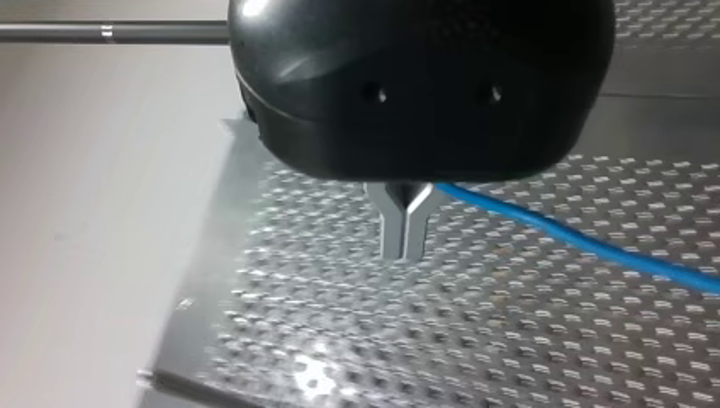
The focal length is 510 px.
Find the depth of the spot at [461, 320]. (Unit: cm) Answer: Maybe 39.4 cm.
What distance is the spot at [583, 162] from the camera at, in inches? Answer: It's about 17.0 in away.
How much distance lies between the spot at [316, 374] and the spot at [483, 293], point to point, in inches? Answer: Estimated: 5.6 in.
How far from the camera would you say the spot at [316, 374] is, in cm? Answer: Roughly 39.8 cm from the viewpoint.
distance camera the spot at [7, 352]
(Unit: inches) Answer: About 18.3 in.
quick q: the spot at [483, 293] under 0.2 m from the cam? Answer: No.
